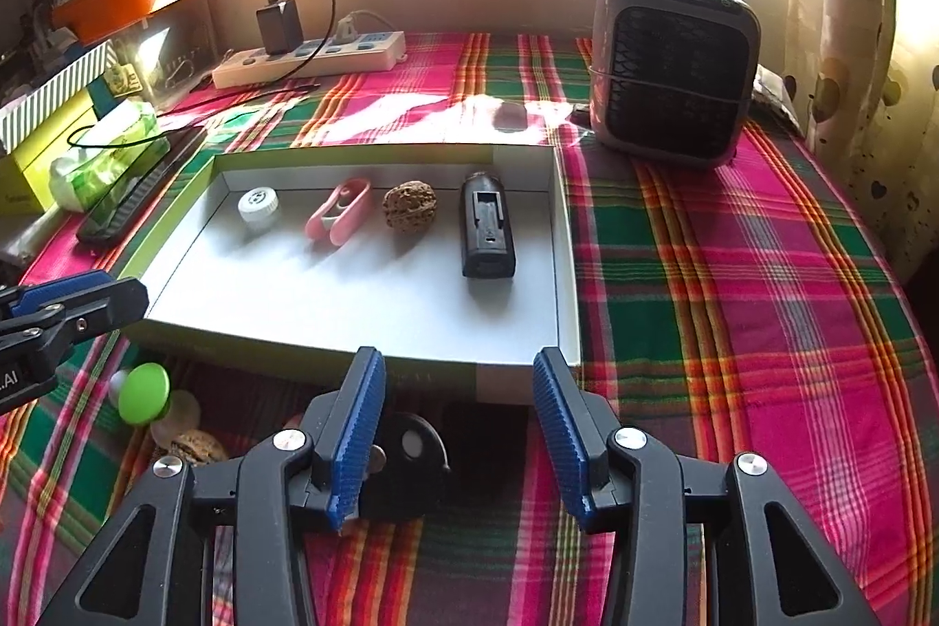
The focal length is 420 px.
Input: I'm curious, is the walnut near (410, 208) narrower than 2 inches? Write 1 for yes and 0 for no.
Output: 1
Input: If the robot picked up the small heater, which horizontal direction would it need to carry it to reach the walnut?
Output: left
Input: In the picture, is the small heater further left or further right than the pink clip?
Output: right
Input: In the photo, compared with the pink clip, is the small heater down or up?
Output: up
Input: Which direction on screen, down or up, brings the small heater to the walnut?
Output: down
